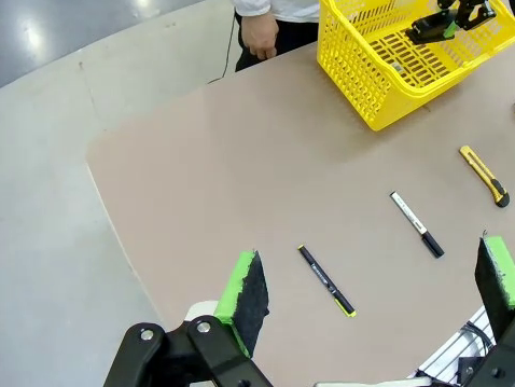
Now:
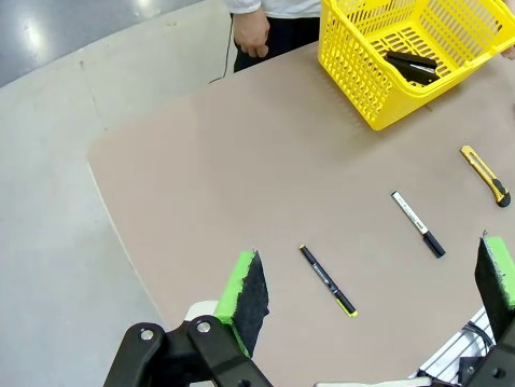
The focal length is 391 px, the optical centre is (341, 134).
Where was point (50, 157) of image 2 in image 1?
[49, 158]
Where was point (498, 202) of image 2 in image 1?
[497, 202]
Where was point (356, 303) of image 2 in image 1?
[354, 304]
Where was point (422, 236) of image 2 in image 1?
[421, 237]
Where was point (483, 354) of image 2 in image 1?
[482, 354]
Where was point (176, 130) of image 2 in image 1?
[175, 131]
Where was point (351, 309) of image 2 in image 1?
[350, 310]
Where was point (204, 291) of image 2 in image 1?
[204, 292]
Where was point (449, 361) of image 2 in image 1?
[448, 361]
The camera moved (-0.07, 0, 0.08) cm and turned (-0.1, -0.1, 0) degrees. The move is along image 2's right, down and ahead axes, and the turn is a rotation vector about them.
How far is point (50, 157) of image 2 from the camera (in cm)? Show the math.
Match in image 1: (49, 158)
Lens distortion: too large to triangulate
Estimated depth ≈ 129.9 cm
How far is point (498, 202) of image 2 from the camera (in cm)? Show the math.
Match in image 1: (497, 202)
Lens distortion: too large to triangulate
Estimated depth ≈ 70.8 cm
